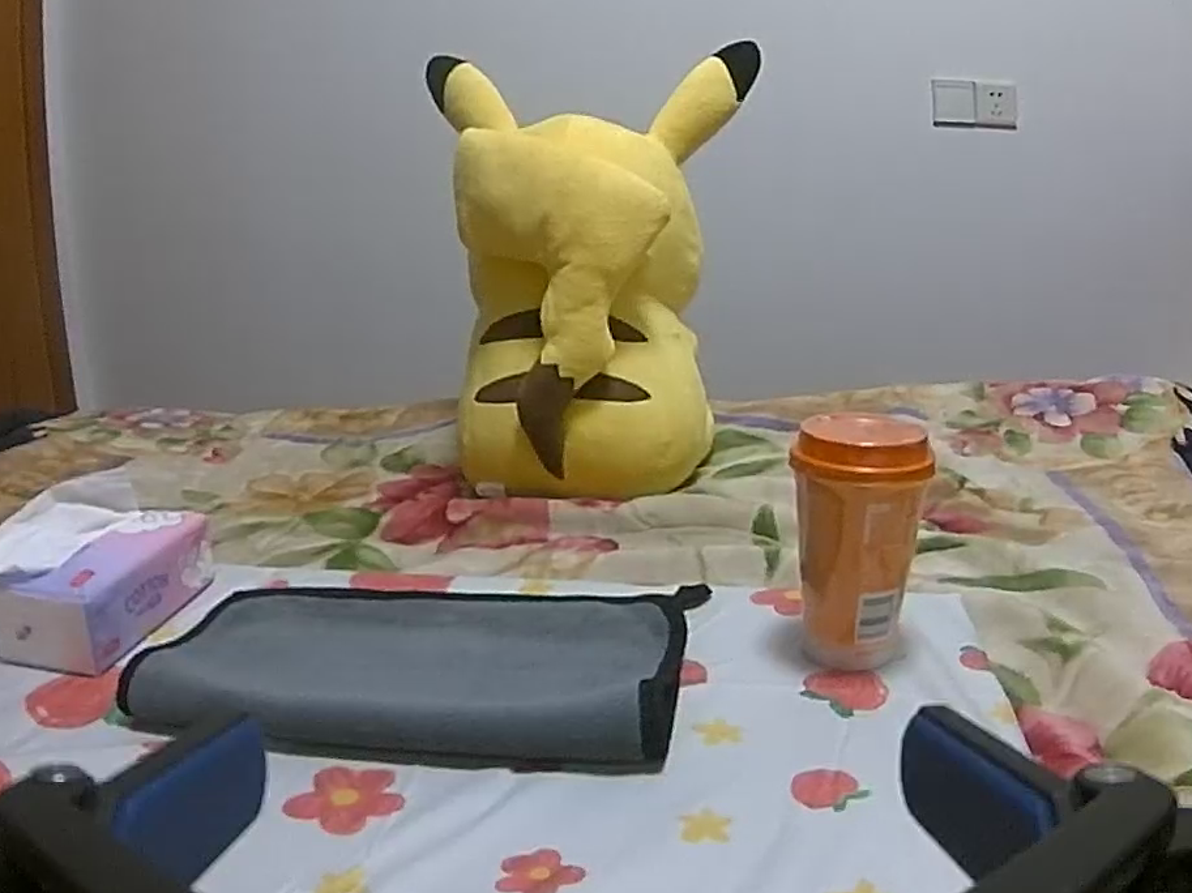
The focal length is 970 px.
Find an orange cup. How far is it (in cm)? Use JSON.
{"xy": [862, 473], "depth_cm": 49.5}
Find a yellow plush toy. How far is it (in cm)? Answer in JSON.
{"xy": [580, 231], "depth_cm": 79.9}
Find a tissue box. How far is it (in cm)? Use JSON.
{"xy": [78, 614], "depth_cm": 52.4}
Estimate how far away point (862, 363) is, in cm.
183.0
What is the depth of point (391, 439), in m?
1.10
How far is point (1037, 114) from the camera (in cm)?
162.9
